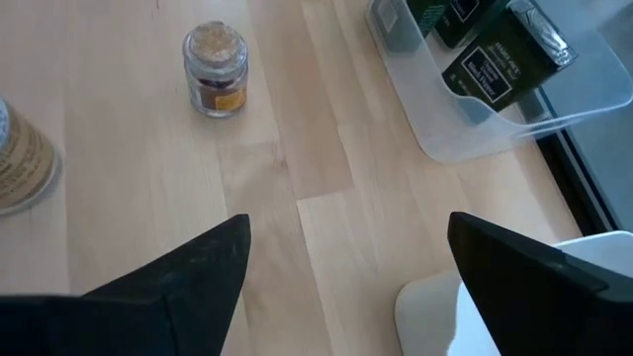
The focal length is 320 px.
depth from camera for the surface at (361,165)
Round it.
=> about 0.25 m
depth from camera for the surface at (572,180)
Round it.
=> about 0.28 m
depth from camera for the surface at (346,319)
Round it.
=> about 0.21 m
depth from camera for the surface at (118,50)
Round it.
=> about 0.24 m
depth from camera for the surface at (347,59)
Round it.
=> about 0.29 m
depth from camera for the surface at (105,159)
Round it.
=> about 0.21 m
